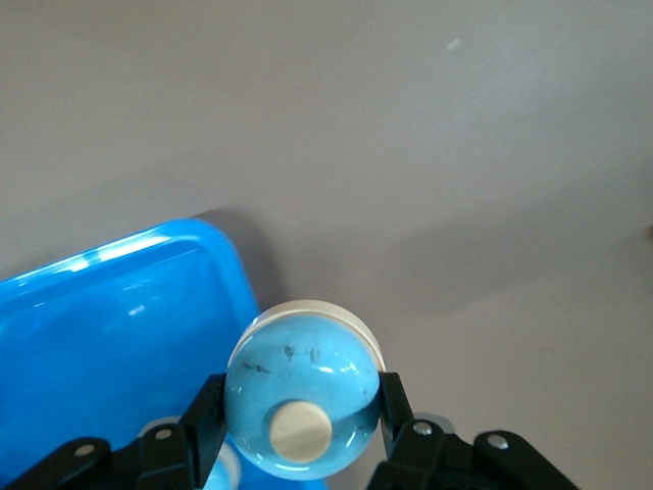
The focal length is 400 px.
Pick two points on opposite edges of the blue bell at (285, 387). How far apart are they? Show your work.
Actual size ≈ 5.4 cm
Edge pixels: (226, 381), (378, 398)
Size in the image = √((378 - 226)² + (398 - 381)²) = 153 px
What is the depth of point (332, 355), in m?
0.13
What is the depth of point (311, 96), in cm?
27.7
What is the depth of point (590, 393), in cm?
30.2
